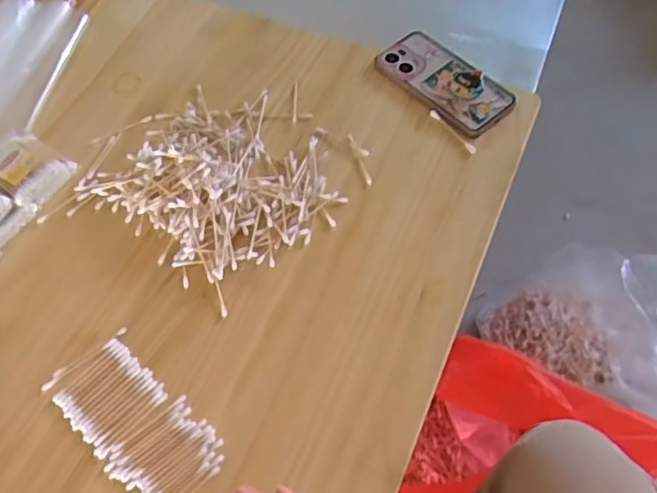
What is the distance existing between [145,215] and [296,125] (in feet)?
0.633

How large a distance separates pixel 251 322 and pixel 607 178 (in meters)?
1.016

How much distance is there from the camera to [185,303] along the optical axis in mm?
589

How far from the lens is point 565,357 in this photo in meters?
0.983

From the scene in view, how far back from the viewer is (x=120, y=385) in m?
0.548

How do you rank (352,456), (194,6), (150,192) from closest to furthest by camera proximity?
(352,456)
(150,192)
(194,6)

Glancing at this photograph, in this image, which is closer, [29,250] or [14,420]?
[14,420]

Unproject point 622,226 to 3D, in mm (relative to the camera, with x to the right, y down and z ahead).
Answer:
(604, -42, 1261)

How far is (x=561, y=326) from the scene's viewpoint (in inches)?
39.12

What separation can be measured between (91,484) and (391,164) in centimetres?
41.0

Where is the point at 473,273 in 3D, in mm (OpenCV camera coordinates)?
(139, 26, 591)

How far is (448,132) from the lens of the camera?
680 millimetres

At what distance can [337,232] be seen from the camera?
2.047ft

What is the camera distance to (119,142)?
2.259 ft

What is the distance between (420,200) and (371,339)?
165 mm

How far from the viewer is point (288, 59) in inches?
29.29

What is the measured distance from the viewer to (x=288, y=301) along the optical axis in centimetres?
58.5

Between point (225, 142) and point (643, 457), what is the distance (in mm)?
548

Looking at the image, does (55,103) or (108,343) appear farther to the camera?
(55,103)

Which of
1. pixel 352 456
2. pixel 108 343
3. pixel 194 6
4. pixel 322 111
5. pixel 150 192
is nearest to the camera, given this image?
pixel 352 456

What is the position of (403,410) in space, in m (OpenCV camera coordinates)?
(0.065, 0.142, 0.534)

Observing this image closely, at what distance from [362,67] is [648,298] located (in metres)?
0.530

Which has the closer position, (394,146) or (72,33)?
(394,146)
